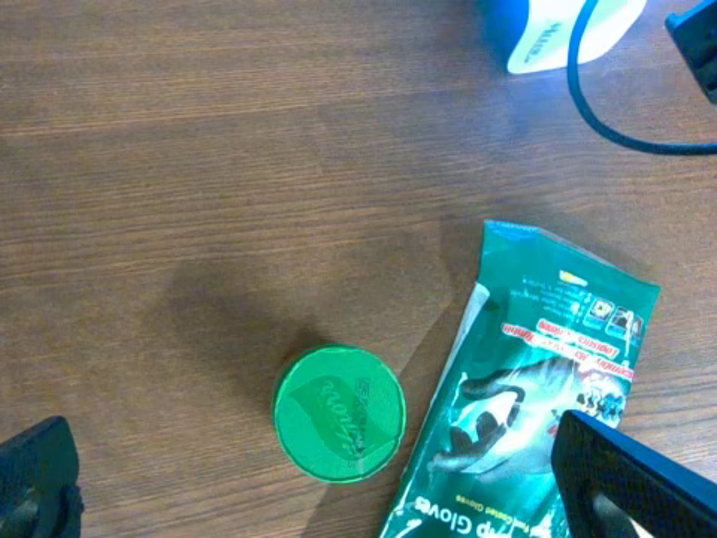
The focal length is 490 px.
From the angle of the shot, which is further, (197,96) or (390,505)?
(197,96)

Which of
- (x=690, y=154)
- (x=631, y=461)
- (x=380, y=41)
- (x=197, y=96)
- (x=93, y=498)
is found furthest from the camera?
(x=690, y=154)

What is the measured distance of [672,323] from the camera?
37.5 cm

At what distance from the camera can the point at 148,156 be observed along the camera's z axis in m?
0.325

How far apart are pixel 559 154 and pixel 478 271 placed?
0.377ft

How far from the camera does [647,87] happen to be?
408mm

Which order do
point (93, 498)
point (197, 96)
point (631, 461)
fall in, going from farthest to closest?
point (197, 96) > point (93, 498) > point (631, 461)

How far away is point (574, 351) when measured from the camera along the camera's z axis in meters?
0.325

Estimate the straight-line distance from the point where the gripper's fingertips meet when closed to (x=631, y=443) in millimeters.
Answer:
56

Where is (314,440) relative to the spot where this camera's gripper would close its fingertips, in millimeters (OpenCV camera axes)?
(-13, 51, 146)

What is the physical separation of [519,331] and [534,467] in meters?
0.086

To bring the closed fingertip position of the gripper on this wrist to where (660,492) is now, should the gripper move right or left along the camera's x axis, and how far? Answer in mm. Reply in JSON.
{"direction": "right", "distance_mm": 52}

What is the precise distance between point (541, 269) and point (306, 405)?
183 millimetres

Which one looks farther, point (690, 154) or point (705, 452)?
point (690, 154)

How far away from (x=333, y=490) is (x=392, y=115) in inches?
10.42

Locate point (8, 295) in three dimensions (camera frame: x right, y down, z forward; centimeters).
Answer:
(-22.5, 1.7, 29.2)

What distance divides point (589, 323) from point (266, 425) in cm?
22.0

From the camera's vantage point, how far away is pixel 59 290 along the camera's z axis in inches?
11.75

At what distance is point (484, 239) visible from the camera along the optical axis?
1.115 ft

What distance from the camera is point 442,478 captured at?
30.6cm

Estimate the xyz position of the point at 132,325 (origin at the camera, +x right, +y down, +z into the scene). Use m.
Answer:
(-0.147, 0.036, 0.304)

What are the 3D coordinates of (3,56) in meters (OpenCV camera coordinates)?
(-0.249, -0.150, 0.318)

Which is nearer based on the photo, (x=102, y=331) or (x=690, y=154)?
(x=102, y=331)

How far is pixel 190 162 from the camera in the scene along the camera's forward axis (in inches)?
12.96

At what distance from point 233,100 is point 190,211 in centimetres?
8.8

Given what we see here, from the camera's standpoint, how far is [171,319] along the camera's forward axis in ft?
1.013

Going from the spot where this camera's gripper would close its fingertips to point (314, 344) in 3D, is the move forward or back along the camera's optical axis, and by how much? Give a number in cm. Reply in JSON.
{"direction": "forward", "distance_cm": 22.9}
